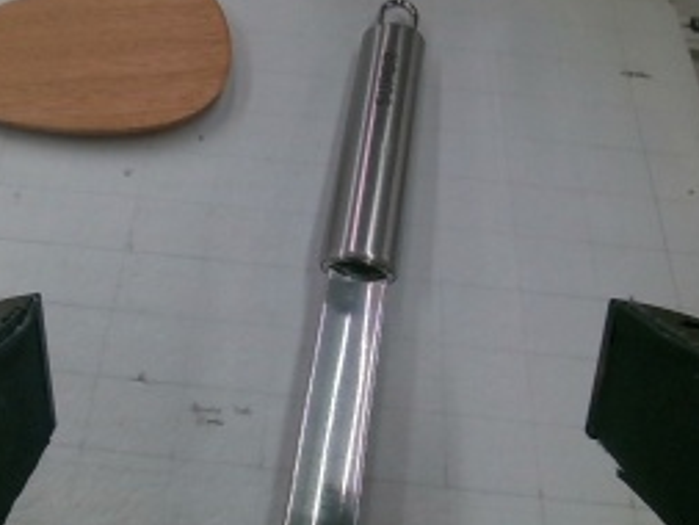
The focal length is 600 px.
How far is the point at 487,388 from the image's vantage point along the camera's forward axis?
6.79 inches

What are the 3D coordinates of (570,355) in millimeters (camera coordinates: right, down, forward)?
(62, 27, 182)

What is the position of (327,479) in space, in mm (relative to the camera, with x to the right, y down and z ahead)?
(-6, 56, 152)

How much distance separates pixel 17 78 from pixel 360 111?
0.378ft

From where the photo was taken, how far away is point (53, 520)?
5.35 inches

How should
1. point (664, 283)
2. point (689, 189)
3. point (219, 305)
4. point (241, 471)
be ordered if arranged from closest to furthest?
1. point (241, 471)
2. point (219, 305)
3. point (664, 283)
4. point (689, 189)

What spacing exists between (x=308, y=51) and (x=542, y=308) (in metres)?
0.122

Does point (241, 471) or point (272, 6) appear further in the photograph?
point (272, 6)

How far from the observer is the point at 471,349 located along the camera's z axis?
0.177 metres

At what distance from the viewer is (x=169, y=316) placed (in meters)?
0.166

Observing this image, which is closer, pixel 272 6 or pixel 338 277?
pixel 338 277

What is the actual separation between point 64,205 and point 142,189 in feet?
0.081

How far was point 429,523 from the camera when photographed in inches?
5.99

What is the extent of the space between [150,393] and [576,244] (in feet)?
0.452

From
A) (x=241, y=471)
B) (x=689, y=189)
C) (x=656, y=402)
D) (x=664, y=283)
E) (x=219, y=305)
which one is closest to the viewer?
(x=656, y=402)

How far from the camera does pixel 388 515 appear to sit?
0.496 ft

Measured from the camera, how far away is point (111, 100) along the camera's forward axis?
191 millimetres

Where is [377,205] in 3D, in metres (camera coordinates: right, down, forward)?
(0.007, -0.016, 0.175)

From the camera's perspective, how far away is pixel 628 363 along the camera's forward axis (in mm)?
98

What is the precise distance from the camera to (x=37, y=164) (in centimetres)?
18.3

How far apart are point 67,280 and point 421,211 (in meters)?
0.111

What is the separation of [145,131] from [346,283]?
0.081 m

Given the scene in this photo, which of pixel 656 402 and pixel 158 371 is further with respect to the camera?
pixel 158 371
